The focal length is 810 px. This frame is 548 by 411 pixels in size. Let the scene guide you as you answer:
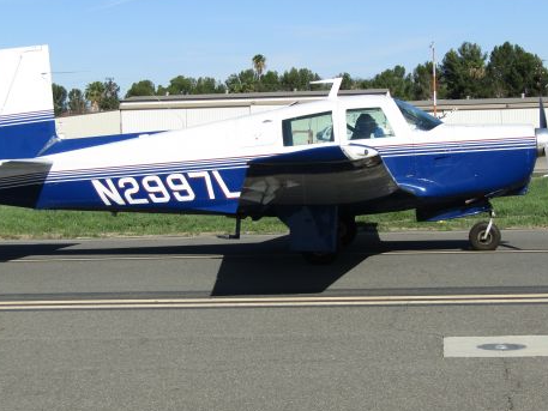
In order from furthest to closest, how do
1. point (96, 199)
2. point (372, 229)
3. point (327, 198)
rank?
point (372, 229), point (96, 199), point (327, 198)

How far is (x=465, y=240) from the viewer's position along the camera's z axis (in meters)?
12.5

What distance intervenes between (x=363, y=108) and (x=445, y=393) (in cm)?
569

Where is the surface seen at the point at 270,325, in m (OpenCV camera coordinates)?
(-0.03, 1.09, 7.42)

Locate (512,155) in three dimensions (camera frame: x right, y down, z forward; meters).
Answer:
(3.11, -0.66, 10.57)

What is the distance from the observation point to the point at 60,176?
11.3 metres

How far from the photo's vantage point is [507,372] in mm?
5737

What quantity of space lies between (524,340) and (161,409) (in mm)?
3009

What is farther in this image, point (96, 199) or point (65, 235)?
point (65, 235)

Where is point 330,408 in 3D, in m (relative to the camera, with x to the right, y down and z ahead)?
(0.35, 1.27, 5.16)

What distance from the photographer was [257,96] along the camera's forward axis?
2153 inches

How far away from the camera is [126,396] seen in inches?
218

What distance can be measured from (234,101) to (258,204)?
43.6 metres

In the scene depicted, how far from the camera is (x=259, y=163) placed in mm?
8646

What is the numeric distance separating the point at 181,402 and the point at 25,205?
686cm

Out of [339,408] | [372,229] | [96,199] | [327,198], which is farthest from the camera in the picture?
[372,229]

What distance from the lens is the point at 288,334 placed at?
7043 mm

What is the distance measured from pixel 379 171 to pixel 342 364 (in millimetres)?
3380

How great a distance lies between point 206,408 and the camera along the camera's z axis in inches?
207

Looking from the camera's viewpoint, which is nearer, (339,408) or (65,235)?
(339,408)

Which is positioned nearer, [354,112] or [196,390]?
[196,390]

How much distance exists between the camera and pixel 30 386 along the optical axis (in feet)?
19.2

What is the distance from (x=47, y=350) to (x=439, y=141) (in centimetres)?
584
